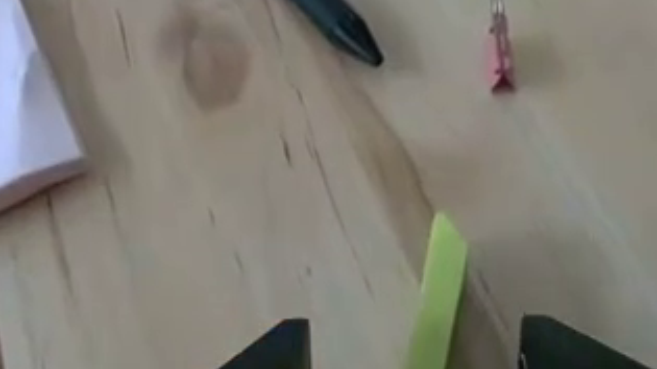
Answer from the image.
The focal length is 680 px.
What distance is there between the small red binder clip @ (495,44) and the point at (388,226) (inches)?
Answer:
2.1 inches
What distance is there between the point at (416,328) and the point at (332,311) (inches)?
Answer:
0.7 inches
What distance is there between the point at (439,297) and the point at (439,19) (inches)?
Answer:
2.9 inches
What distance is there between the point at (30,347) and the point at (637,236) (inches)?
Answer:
5.2 inches
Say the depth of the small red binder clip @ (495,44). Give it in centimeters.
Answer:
16.5 centimeters
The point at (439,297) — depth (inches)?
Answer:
5.4 inches
